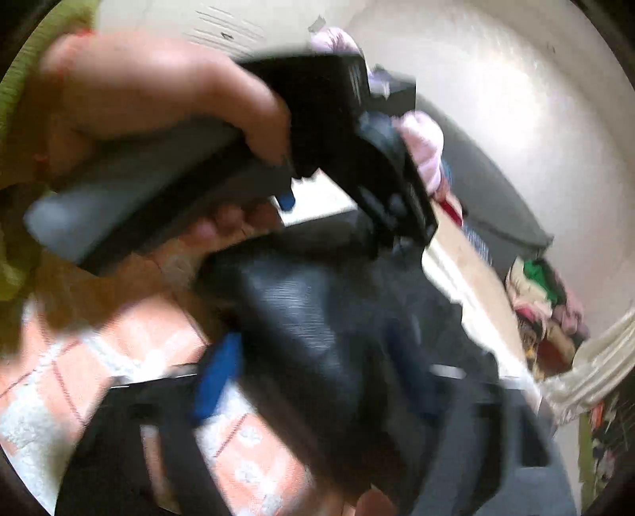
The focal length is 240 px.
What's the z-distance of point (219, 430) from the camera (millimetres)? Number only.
81
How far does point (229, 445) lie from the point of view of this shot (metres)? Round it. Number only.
0.08
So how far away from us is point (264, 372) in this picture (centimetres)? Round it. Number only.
10
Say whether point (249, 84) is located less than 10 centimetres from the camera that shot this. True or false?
True.
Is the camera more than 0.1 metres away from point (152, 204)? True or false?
False.
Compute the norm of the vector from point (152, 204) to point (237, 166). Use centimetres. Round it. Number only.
4
